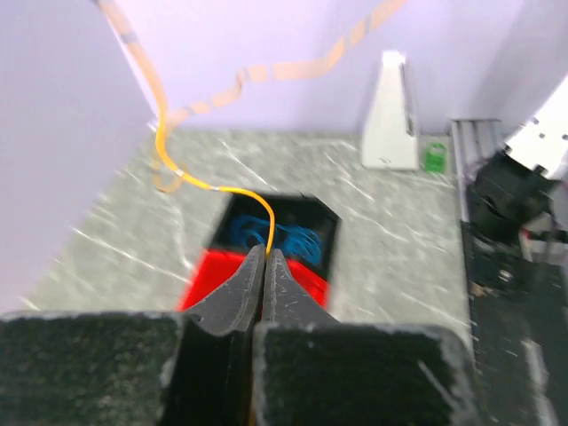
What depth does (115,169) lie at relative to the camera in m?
0.779

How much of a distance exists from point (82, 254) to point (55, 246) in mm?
60

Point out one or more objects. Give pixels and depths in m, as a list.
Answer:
- white stand (391, 111): 0.579 m

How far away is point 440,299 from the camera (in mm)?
484

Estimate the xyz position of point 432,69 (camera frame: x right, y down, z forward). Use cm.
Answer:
(28.4, -27.6, 65.2)

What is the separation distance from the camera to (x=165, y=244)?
24.55 inches

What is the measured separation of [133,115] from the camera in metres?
0.823

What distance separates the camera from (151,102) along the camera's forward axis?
0.863 metres

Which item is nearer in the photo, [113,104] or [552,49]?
[552,49]

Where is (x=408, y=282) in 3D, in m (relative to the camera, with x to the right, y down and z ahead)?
(0.184, 0.099, 0.508)

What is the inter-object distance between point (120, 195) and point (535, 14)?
820mm

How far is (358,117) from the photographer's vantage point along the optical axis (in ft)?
2.508

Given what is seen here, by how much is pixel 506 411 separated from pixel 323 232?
326 millimetres

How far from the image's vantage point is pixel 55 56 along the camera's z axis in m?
0.622

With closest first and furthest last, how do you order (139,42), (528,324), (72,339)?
(72,339) → (528,324) → (139,42)

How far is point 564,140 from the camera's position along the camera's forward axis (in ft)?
1.253

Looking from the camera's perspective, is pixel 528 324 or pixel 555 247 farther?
pixel 555 247

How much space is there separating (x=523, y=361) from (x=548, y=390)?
0.114ft
